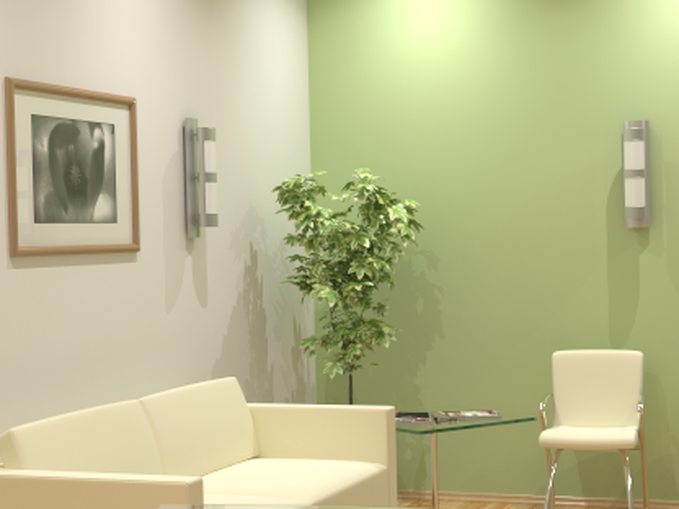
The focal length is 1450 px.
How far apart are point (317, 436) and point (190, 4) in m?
2.21

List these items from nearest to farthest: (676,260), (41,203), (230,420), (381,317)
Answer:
(41,203)
(230,420)
(676,260)
(381,317)

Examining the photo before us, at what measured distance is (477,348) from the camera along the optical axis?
8.19 metres

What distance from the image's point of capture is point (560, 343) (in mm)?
8016

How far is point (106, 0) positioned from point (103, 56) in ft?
0.82

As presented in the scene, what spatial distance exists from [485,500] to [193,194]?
2.54m

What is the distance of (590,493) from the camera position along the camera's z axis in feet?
26.1

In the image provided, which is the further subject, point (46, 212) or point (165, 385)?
point (165, 385)

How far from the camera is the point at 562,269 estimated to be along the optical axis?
8.00 meters

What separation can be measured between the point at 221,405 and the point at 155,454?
2.25 ft

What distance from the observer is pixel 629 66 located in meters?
7.84

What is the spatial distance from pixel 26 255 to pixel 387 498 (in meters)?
1.99

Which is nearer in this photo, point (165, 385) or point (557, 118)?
point (165, 385)

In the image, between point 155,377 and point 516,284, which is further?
point 516,284

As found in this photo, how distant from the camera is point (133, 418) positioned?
19.2 feet

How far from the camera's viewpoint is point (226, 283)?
24.4 ft

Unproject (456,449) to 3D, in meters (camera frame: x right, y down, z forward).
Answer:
(0.67, 1.11, 8.25)

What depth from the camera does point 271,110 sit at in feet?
26.3

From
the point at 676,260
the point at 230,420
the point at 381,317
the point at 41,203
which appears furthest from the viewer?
the point at 381,317

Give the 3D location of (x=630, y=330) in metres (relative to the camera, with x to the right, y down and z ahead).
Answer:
(1.59, 0.41, 7.87)

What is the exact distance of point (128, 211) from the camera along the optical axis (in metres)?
6.52

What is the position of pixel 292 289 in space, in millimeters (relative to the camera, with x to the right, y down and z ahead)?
(-263, 200, 8259)

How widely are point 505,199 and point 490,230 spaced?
0.19m
